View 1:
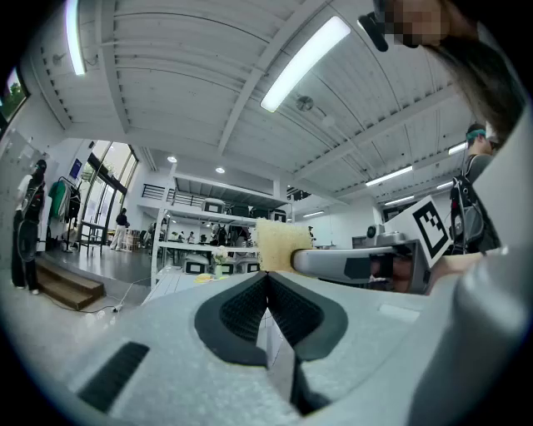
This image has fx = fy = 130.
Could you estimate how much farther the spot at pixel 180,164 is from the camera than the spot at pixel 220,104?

Around 352 cm

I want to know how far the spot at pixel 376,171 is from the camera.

Around 250 cm

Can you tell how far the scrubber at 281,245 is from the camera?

Around 12 cm

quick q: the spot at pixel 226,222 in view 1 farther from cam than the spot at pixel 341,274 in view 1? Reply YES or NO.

YES

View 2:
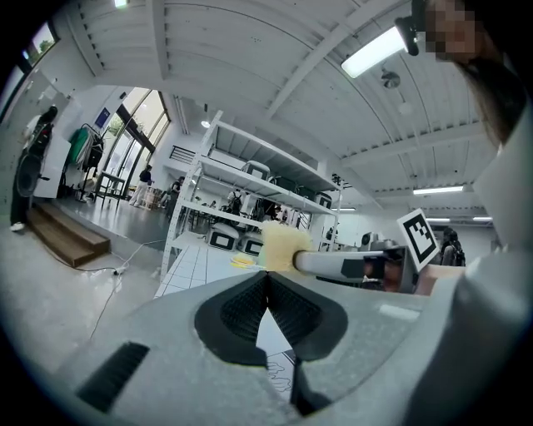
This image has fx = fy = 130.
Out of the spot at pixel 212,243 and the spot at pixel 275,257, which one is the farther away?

The spot at pixel 212,243

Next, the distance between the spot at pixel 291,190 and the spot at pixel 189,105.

Around 680 cm

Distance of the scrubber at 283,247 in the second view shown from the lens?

Around 15 cm

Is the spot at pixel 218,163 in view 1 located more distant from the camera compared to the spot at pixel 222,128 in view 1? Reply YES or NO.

YES

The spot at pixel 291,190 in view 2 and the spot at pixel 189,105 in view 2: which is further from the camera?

The spot at pixel 189,105 in view 2

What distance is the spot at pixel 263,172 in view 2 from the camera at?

Around 140 cm

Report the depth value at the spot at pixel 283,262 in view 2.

Around 14 cm

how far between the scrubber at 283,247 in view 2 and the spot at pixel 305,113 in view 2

Around 243 cm

